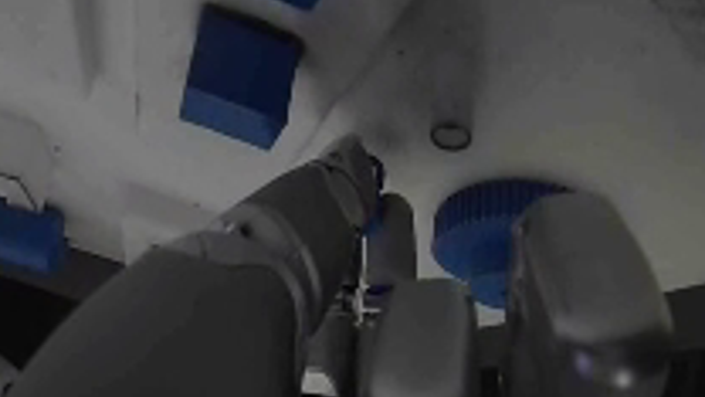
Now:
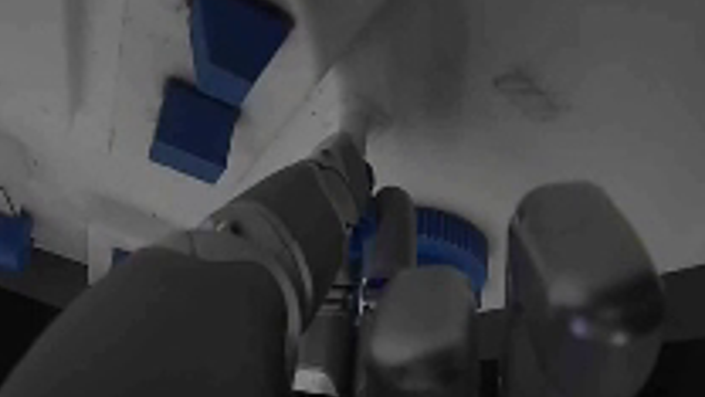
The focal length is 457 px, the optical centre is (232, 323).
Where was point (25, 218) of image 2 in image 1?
[53, 215]
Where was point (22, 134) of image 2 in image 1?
[37, 113]
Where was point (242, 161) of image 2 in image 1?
[306, 121]
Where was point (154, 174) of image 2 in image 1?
[194, 147]
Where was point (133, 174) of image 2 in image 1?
[167, 153]
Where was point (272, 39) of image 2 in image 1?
out of view
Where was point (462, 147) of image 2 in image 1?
[598, 94]
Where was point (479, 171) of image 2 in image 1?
[614, 128]
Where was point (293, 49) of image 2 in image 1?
out of view
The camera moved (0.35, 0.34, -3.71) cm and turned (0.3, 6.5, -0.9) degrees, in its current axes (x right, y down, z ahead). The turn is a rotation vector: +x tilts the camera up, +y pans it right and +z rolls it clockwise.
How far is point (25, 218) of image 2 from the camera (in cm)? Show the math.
Match in image 1: (53, 215)
Lens distortion: too large to triangulate
Depth ~ 28.4 cm
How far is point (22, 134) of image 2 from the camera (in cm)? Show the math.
Match in image 1: (37, 113)
Lens distortion: too large to triangulate
Depth ~ 18.7 cm
